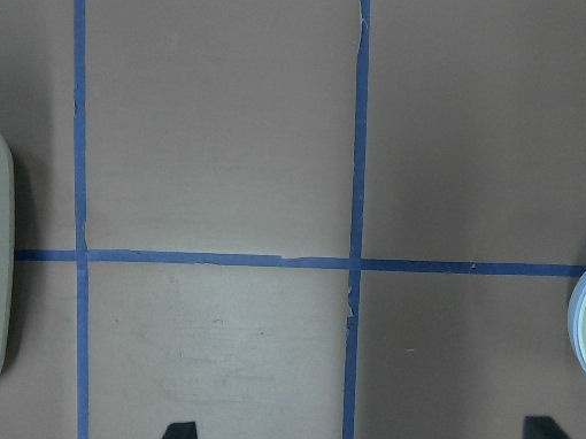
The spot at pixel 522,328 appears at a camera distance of 17.8 in.
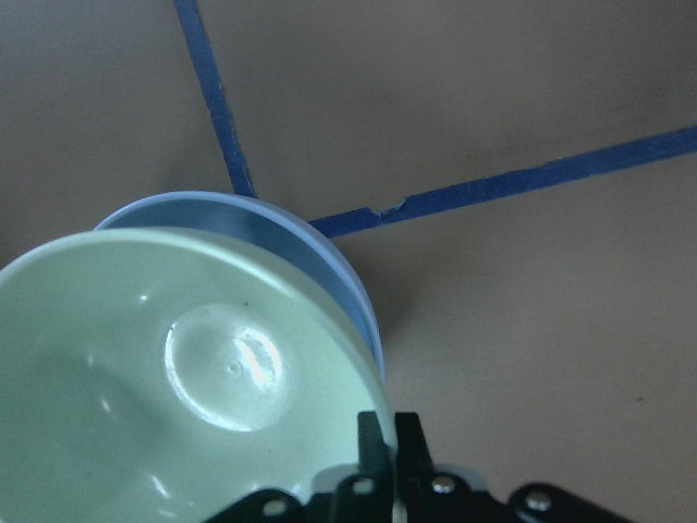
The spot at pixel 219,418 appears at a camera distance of 7.6 in.
